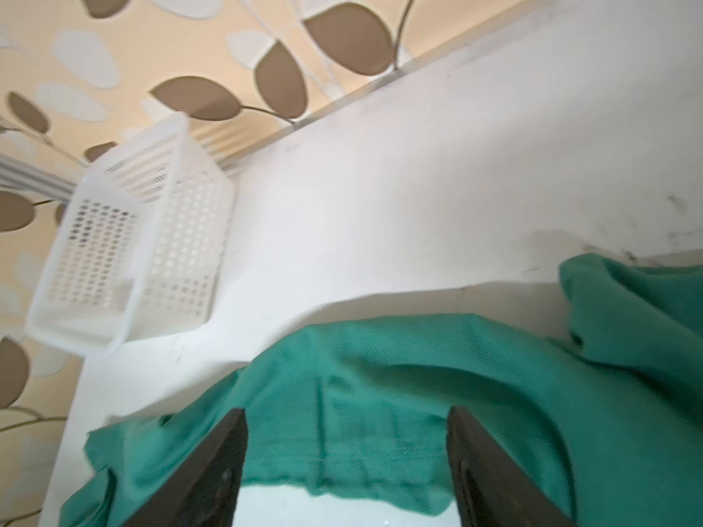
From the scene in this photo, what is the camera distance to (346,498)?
0.718ft

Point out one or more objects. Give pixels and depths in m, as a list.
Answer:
- cloth (462,365): 0.191 m

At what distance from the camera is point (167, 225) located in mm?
308

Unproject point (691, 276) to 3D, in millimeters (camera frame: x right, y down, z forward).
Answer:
(171, 6, 153)

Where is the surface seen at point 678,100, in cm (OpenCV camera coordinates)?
(20.6, -9.7, 18.9)

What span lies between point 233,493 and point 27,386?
736 mm

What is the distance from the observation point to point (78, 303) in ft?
1.59

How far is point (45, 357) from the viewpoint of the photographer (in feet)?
1.82

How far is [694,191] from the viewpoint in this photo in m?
0.17

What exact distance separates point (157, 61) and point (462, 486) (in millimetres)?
464

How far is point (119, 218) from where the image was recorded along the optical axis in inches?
21.54

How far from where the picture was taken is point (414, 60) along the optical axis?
0.32 meters

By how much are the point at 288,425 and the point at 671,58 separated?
37.7 centimetres

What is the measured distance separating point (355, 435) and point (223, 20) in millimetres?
390

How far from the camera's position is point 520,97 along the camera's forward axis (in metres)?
0.24

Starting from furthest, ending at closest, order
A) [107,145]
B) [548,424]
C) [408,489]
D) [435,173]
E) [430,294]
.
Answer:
1. [107,145]
2. [435,173]
3. [430,294]
4. [408,489]
5. [548,424]

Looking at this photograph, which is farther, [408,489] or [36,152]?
[36,152]

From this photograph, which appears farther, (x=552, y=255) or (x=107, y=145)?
(x=107, y=145)
